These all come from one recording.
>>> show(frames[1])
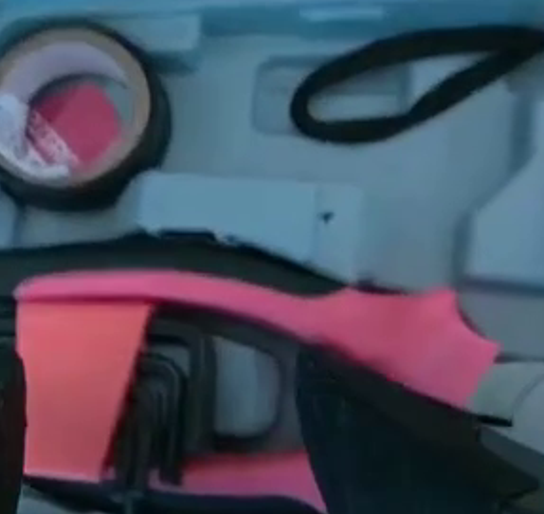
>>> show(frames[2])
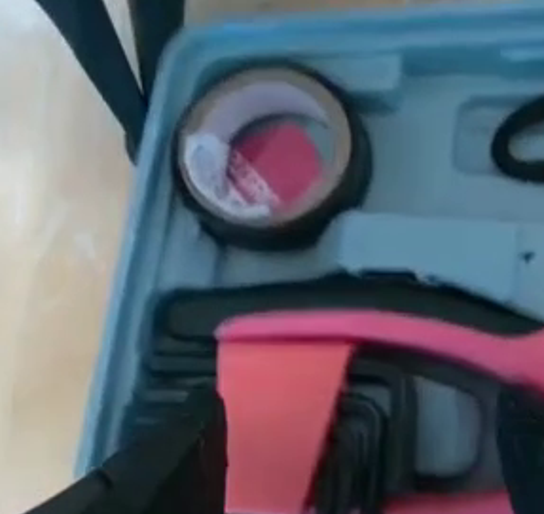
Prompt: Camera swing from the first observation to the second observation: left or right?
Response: left

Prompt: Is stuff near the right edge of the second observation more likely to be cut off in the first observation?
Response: no

